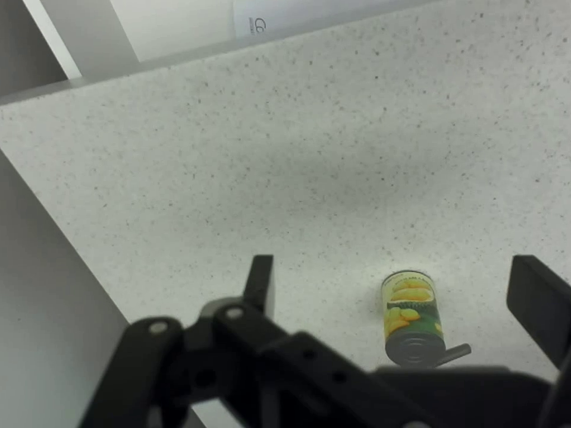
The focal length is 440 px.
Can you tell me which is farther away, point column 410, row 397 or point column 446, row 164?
point column 446, row 164
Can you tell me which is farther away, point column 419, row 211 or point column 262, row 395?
point column 419, row 211
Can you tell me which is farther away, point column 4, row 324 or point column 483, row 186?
point column 4, row 324
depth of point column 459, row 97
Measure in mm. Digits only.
256
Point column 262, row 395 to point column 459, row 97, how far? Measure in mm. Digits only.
221
